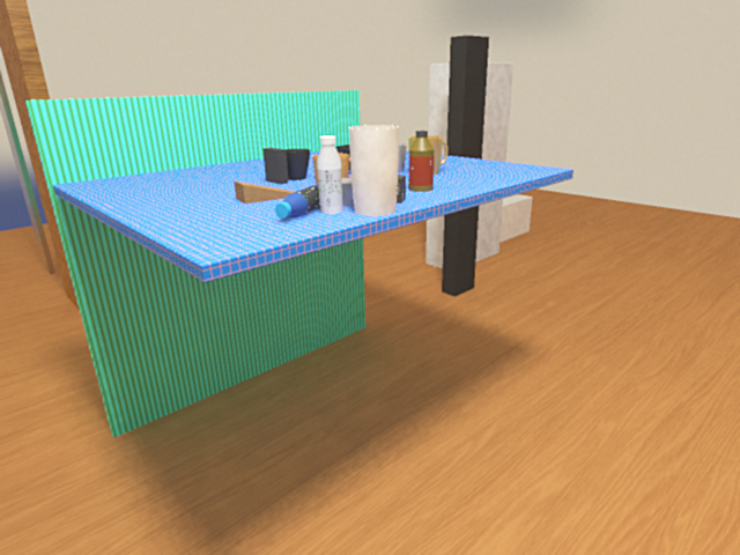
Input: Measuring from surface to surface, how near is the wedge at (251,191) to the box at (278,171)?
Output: Around 4.3 inches
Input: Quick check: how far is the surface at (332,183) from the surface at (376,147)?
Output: Around 4.9 inches
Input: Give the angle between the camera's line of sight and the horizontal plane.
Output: Around 21°
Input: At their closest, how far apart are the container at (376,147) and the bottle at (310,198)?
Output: Around 2.7 inches
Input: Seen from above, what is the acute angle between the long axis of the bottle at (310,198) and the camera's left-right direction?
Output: Around 68°
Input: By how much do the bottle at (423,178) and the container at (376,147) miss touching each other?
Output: Around 6.7 inches
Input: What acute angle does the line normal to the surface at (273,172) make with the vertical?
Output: Around 90°
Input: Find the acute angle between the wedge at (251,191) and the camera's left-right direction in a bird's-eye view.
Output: Around 32°
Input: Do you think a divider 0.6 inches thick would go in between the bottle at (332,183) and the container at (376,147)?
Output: Yep
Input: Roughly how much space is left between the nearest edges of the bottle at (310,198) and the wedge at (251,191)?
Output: Around 4.1 inches
